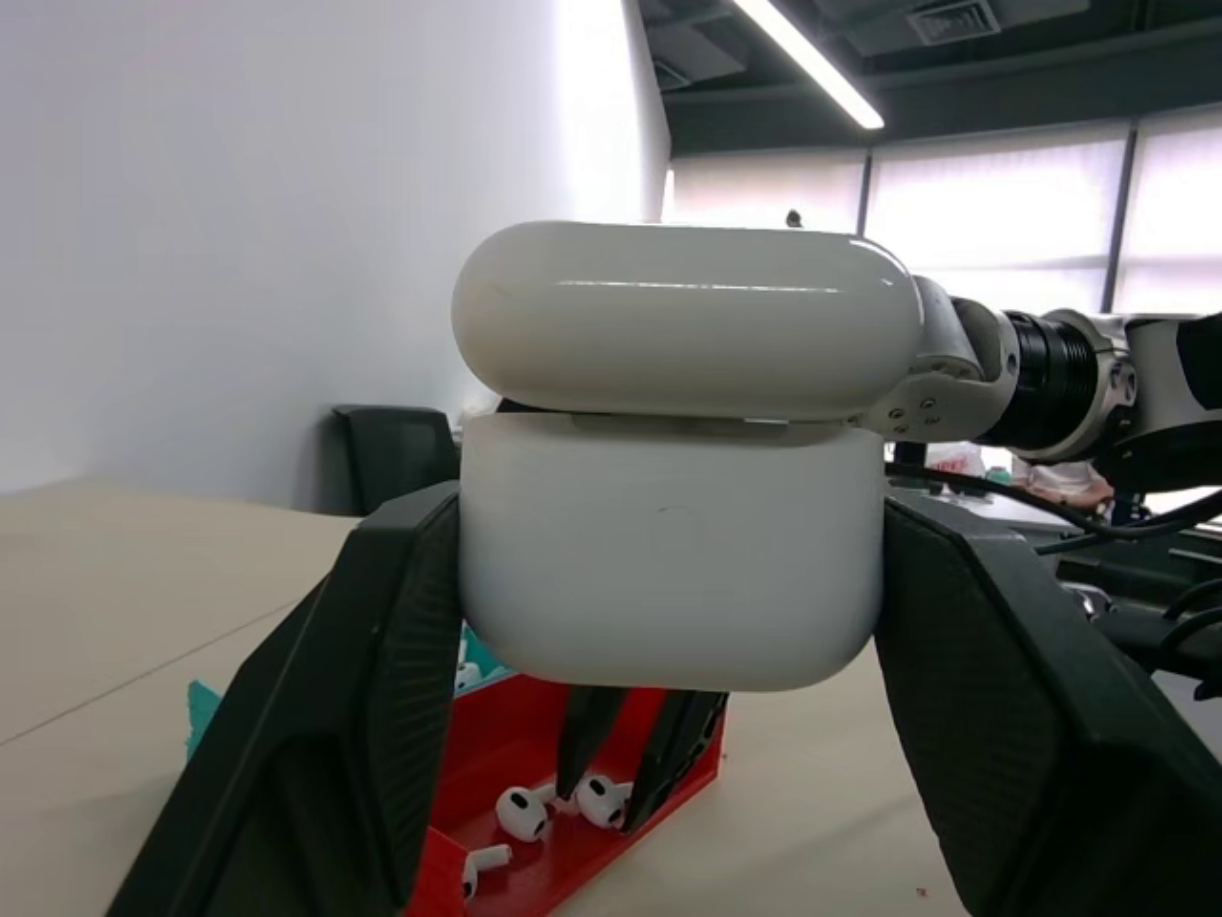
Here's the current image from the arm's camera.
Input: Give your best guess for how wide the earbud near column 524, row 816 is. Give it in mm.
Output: 18 millimeters
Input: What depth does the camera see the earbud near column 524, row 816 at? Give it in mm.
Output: 270 millimeters
